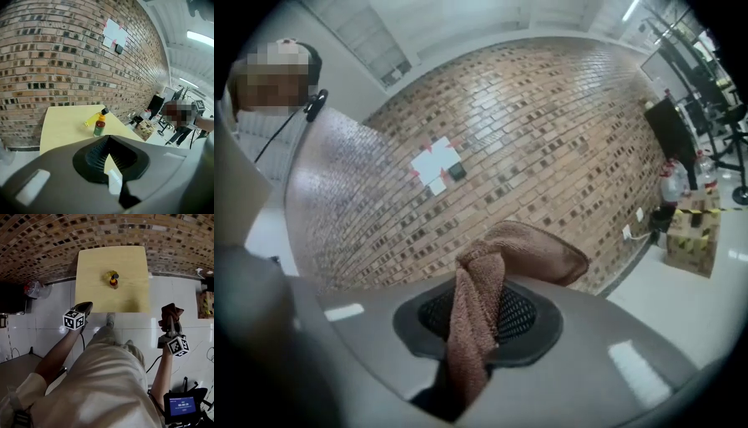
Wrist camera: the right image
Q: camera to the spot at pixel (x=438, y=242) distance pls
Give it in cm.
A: Looks like 78.0 cm.
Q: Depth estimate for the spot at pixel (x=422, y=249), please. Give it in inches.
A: The camera is 31.3 in from the spot at pixel (x=422, y=249).
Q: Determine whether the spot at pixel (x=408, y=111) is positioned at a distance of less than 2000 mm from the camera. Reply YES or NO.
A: YES
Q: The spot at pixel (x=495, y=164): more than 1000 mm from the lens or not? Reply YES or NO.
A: NO
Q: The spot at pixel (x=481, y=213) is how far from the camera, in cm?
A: The camera is 74.8 cm from the spot at pixel (x=481, y=213).
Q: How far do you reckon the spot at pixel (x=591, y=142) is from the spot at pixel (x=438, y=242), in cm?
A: About 127.2 cm apart.
